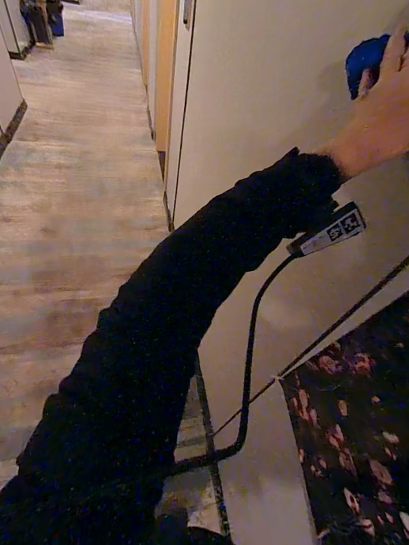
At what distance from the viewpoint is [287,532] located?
0.490 meters

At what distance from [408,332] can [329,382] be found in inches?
7.18

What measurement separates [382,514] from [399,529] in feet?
0.075

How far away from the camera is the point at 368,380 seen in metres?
0.372

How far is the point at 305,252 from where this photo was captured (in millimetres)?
251

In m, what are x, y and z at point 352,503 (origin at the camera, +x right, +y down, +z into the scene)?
(0.220, 0.340, 0.418)

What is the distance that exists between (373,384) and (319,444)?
0.630 feet

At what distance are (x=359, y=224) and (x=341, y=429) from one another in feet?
1.144

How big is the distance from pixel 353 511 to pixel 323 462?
6.6 cm

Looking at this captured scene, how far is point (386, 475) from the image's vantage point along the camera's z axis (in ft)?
1.170

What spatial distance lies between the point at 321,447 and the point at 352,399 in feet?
0.454

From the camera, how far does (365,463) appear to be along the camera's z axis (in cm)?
39.0

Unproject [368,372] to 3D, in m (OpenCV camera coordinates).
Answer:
(0.223, 0.133, 0.370)

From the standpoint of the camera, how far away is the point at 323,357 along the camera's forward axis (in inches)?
17.96

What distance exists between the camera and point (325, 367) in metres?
0.452

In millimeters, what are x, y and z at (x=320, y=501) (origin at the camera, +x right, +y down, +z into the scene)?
(196, 380, 472)

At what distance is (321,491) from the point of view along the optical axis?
1.554 feet

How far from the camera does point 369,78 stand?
288 mm
